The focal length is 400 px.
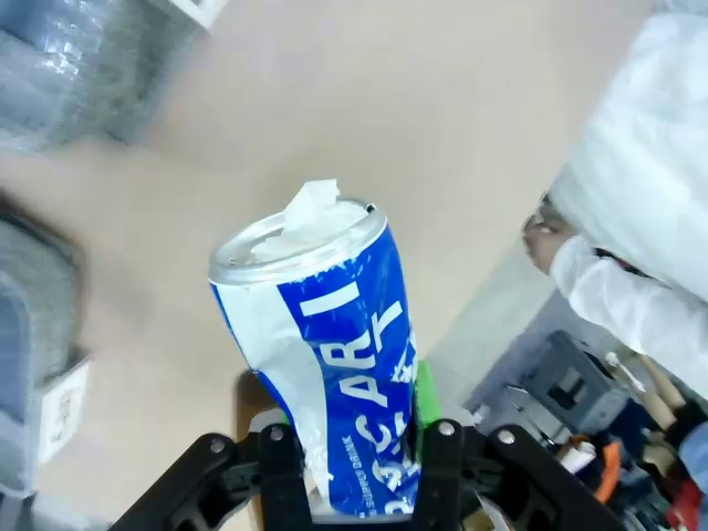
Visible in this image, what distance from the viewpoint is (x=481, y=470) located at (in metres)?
0.10

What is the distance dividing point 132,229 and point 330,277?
24.1cm

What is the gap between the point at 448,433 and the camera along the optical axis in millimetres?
102

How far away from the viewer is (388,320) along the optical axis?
0.10m

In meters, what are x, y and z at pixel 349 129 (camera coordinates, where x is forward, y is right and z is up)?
(0.272, -0.003, 0.103)

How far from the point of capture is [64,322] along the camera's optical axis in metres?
0.24

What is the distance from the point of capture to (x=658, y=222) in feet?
1.12

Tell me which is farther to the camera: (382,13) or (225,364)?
(225,364)

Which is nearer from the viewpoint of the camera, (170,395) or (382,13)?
(382,13)

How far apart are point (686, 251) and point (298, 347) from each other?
0.43 metres

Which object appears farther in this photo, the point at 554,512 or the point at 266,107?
the point at 266,107

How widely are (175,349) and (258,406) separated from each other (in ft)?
0.29

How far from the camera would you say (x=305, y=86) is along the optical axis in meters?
0.25

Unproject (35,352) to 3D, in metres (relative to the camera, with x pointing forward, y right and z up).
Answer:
(0.201, -0.211, -0.051)

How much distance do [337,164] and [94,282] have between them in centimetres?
21.7

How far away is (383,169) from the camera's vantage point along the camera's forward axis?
29.0 cm

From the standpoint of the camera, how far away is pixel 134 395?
329mm

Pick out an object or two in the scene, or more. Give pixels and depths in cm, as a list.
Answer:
- tan desk (441, 132): 28.6 cm
- white sleeve (641, 222): 36.8 cm
- blue can (322, 353): 10.0 cm
